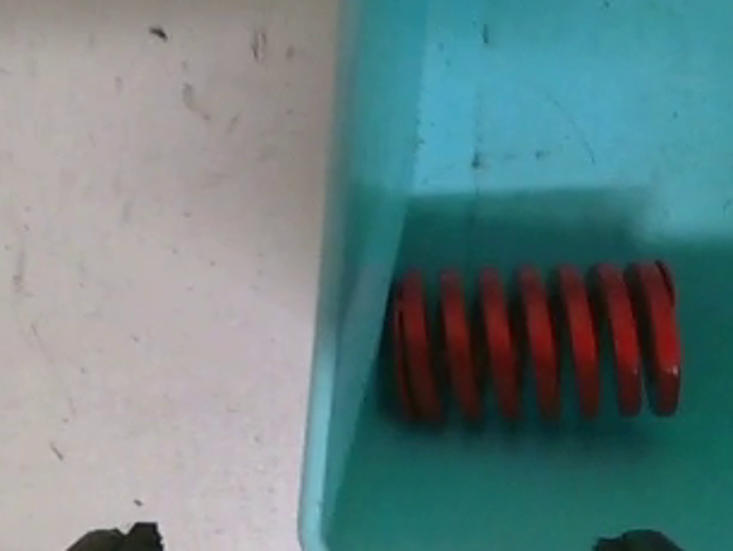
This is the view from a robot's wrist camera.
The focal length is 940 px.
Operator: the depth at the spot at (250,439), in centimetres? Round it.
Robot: 21 centimetres
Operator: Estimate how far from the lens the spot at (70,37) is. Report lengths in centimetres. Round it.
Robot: 20 centimetres
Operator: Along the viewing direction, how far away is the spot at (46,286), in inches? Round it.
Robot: 8 inches
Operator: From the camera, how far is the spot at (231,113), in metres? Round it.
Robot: 0.20 metres
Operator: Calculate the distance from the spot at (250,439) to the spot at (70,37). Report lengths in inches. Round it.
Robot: 4 inches
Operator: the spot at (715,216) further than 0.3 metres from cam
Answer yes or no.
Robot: no
